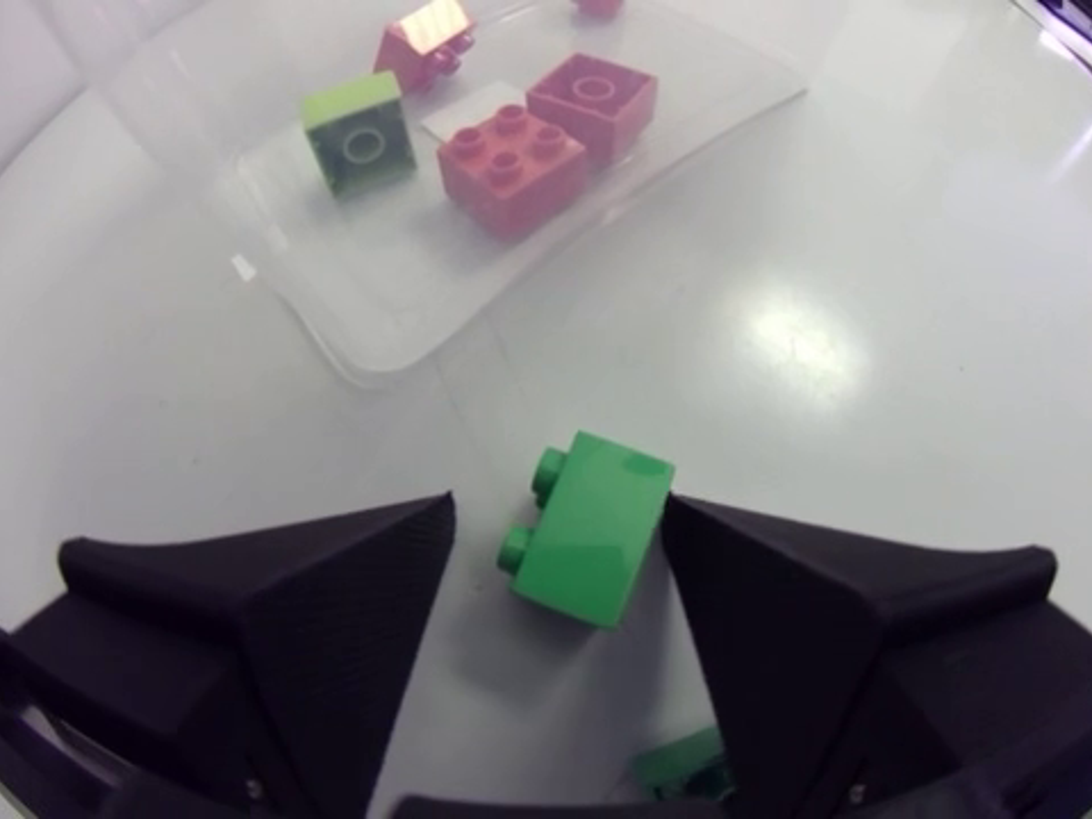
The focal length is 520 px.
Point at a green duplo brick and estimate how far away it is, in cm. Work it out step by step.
Pixel: (590, 535)
Edges: (540, 508), (650, 552)
Apparent span = sqrt((650 - 540)^2 + (552 - 508)^2) = 118 px
Actual span ≈ 2.0 cm
Depth = focal length * actual span / apparent span = 520 * 2.0 / 118 = 8.8 cm
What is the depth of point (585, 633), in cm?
10.4
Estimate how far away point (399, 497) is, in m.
0.117
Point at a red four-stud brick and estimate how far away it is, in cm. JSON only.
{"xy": [513, 164], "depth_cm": 13.3}
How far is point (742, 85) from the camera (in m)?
0.189
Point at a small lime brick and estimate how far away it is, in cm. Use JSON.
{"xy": [356, 133], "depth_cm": 13.7}
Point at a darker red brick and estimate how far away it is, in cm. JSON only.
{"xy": [594, 94], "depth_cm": 14.6}
